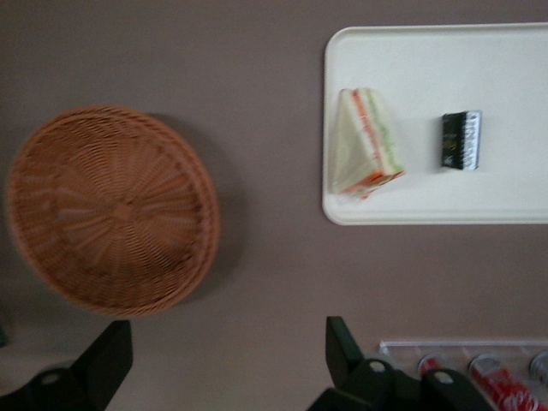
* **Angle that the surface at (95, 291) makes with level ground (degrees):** 56
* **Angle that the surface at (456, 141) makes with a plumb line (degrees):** 5
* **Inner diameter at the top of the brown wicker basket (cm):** 27.5
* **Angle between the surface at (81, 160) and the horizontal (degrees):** 2
